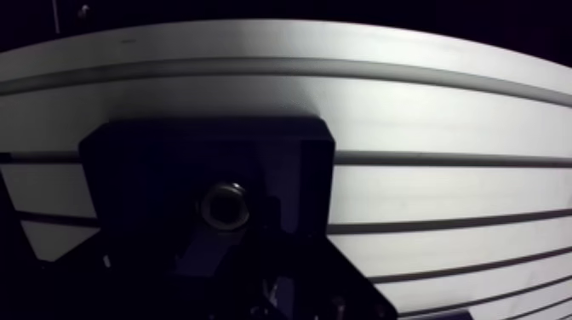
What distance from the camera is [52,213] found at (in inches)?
7.60

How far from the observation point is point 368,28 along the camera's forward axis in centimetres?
14.9

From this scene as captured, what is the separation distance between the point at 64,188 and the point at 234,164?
4.85 inches

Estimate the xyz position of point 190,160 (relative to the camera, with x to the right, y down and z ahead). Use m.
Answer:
(-0.050, -0.005, 0.172)

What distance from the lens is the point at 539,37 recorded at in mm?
148

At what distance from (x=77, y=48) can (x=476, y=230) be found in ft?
0.95

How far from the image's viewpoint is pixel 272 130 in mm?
150

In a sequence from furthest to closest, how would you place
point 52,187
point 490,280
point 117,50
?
point 490,280, point 52,187, point 117,50

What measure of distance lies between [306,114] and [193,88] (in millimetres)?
60

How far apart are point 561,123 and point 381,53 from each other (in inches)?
6.20

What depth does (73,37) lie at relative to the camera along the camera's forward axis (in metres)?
0.14

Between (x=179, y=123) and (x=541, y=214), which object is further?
(x=541, y=214)

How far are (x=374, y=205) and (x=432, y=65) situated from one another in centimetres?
9.1

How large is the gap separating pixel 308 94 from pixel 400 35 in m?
0.06

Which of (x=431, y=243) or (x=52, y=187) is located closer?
(x=52, y=187)

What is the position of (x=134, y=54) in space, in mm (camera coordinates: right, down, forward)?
(-77, -60, 150)

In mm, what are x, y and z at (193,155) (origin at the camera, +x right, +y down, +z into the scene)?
(-48, -7, 171)

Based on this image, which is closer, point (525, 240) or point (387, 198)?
point (387, 198)

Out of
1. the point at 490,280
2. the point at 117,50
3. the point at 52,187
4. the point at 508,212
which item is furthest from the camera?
the point at 490,280

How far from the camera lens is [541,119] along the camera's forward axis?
0.564ft

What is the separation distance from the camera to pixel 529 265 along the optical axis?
0.24m

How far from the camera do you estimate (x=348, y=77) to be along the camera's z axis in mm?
162

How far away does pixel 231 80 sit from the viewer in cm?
16.0
